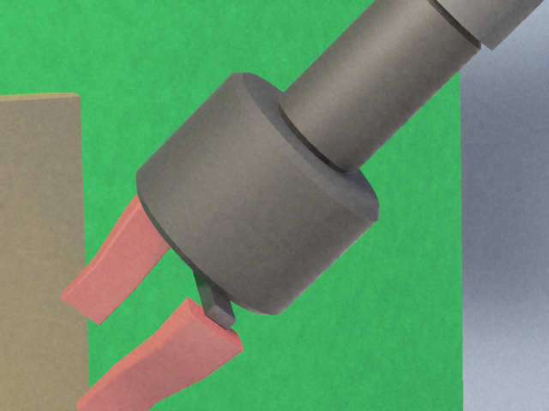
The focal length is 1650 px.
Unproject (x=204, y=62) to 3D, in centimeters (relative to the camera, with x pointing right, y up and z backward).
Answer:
(-16.6, 34.1, -391.6)

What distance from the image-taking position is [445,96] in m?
5.364

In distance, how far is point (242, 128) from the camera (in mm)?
630

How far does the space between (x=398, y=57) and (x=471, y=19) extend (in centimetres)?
3.1

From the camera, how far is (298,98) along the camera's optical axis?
645 millimetres

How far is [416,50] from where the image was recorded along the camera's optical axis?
2.063ft

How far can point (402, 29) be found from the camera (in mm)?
629

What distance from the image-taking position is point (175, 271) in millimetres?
3817

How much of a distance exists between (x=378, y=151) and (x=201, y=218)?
4.261 metres

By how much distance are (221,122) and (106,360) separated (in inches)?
116.78

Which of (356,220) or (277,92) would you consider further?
(277,92)

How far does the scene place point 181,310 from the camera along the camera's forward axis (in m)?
0.628

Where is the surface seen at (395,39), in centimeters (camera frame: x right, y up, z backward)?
(4.6, 6.3, -62.9)

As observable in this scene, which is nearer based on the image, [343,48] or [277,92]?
[343,48]

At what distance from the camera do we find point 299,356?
4.426m

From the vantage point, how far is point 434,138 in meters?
5.283

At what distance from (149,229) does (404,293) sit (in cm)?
439.6

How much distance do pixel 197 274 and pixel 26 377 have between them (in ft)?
3.023

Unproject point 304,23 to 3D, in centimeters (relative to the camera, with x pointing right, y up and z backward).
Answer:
(8.1, 48.6, -440.4)
